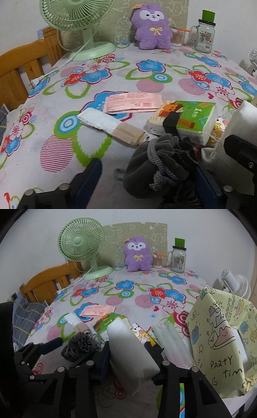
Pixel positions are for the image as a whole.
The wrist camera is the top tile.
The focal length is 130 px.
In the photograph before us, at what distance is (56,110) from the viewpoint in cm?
22.0

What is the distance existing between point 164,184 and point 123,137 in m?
0.074

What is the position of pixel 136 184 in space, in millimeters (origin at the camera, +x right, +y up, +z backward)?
(4, -57, -85)

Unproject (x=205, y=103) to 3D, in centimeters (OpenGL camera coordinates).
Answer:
(9.0, 0.4, -14.0)

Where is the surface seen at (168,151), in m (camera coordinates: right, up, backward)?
(0.029, -0.035, -0.092)

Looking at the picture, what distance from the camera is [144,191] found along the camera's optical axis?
85 mm

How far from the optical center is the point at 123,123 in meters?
0.161

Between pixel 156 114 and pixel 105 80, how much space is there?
0.162 m

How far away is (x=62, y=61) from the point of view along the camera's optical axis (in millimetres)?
435

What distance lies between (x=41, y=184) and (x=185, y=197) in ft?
0.524

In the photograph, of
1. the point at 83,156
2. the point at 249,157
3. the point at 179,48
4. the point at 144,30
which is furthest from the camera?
the point at 179,48

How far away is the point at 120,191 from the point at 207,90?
0.804 ft

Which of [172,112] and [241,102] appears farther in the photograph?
[241,102]

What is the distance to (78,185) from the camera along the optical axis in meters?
0.069

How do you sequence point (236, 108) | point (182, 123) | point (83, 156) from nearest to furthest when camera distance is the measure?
1. point (182, 123)
2. point (83, 156)
3. point (236, 108)

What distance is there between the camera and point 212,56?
1.421 ft

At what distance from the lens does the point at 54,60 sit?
518 millimetres

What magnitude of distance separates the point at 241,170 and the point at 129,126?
130mm

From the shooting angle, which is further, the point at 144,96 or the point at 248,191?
the point at 144,96

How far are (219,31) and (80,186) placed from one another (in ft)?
2.660

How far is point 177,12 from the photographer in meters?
0.474

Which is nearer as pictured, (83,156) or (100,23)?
(83,156)

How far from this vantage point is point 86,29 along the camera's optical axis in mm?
395
